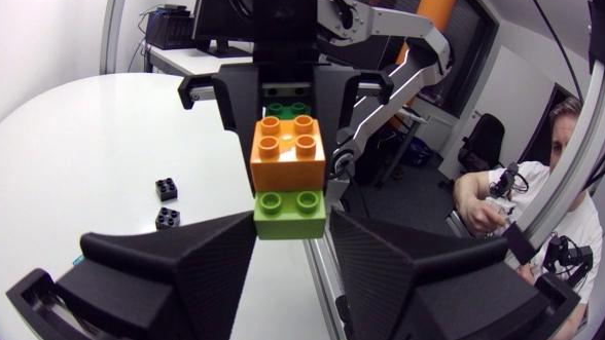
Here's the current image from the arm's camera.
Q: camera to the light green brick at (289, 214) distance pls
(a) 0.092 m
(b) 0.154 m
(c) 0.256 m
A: a
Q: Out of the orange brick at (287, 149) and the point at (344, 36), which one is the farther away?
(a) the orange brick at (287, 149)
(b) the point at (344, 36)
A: b
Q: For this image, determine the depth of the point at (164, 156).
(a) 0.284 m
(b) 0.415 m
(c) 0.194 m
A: b
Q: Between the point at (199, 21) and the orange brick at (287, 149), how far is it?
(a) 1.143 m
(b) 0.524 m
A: a
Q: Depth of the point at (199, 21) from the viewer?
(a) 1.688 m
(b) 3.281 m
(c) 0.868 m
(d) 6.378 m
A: c
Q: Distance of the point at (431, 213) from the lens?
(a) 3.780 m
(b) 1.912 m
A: b
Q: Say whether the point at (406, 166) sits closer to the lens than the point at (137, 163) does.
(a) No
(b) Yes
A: a
